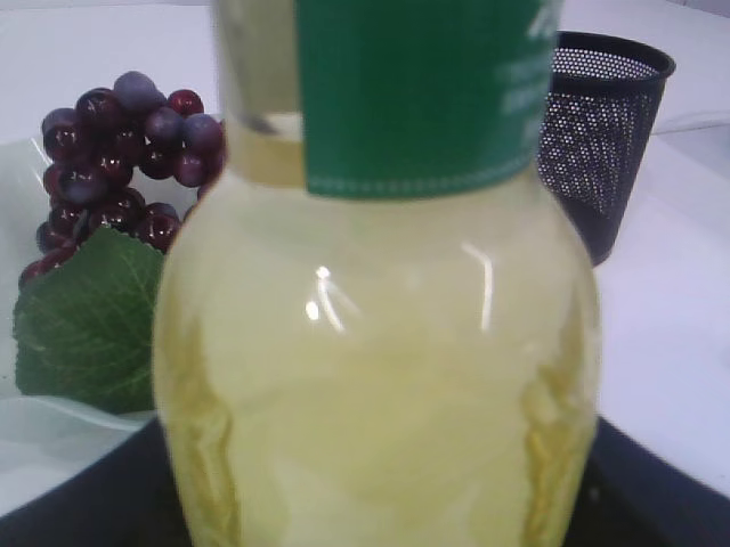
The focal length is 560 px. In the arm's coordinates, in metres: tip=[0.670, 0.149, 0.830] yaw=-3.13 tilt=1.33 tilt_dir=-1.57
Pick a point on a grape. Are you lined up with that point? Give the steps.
Grape: at (201, 130)
Spot straight below the gripper: below the picture
Error right in the picture ≈ -0.077 m
Error up in the picture ≈ 0.159 m
Picture right, in the arm's axes = (cos(yaw), sin(yaw)) = (cos(-3.13), sin(-3.13)) = (-1.000, -0.012)
Picture up, in the arm's axes = (-sin(yaw), cos(yaw)) = (0.012, -1.000)
Move = error right × picture right + error up × picture up = -0.077 × (-1.000, -0.012) + 0.159 × (0.012, -1.000) = (0.079, -0.158) m
Target = tip + move = (0.670, 0.149) + (0.079, -0.158) = (0.749, -0.009) m
Distance to move = √(0.079² + (-0.158)²) = 0.177 m
Lined up (within 0.02 m)? 0.177 ≥ 0.02, so no
